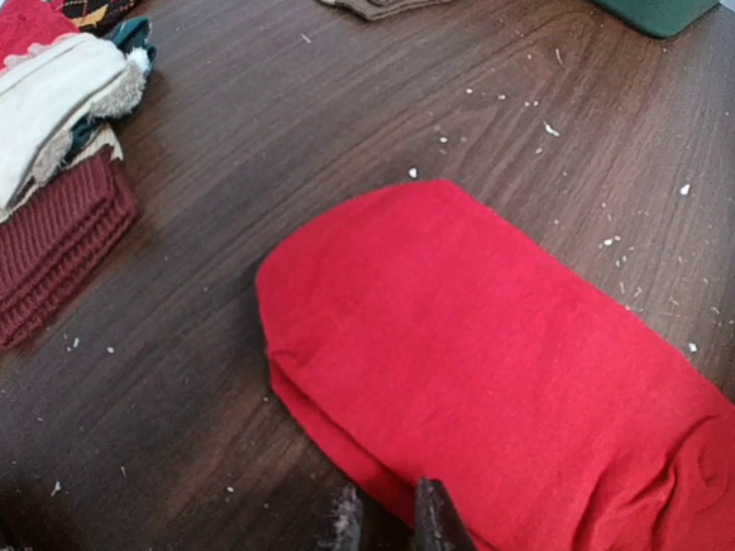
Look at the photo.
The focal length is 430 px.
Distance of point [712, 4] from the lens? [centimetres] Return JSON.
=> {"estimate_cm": 23}
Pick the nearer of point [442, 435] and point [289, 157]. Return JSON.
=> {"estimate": "point [442, 435]"}
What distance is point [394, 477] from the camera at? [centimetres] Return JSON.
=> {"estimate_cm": 10}
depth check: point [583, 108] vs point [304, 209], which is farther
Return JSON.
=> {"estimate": "point [583, 108]"}
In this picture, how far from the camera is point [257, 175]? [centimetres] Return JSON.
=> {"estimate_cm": 15}
